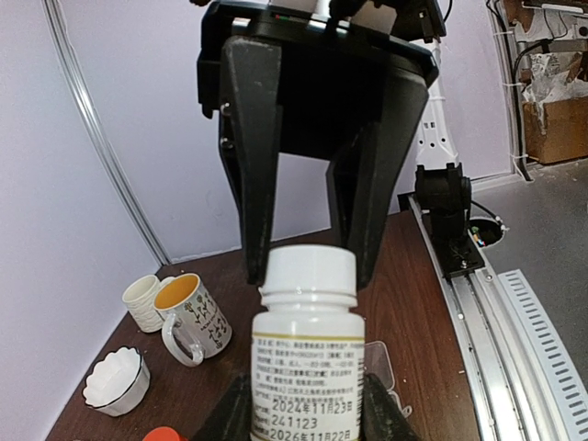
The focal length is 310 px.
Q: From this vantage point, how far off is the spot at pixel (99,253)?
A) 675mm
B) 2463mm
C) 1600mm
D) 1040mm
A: A
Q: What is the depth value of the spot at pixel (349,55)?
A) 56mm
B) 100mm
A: B
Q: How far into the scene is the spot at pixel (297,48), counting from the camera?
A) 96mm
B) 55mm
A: A
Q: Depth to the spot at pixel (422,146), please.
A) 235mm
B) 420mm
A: B
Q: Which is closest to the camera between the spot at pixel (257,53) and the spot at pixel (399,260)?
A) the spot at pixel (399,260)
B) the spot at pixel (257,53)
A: B
